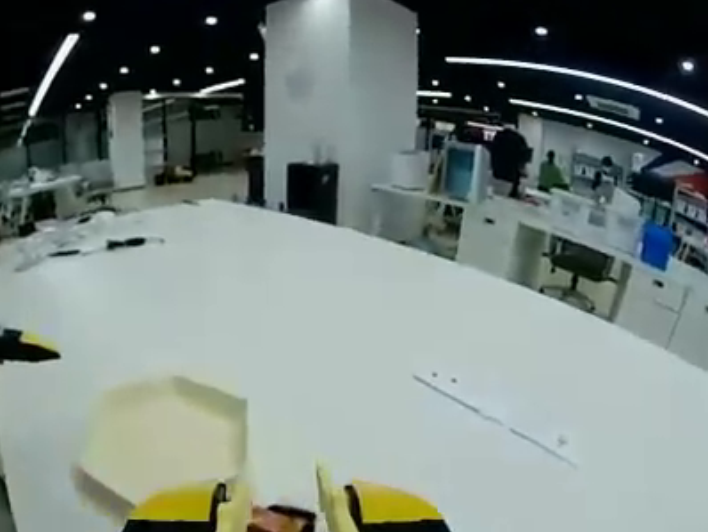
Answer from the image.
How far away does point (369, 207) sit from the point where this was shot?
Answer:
3.22 metres.
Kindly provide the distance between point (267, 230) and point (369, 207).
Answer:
1.95 metres.
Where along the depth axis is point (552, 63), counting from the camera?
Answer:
3.84 metres.
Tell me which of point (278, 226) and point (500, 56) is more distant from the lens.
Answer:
Point (500, 56).
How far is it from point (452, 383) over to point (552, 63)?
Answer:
4.99 metres.
